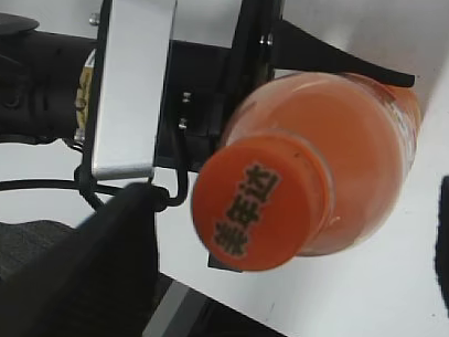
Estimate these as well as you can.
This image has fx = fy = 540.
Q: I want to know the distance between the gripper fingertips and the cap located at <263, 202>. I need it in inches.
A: 0.4 inches
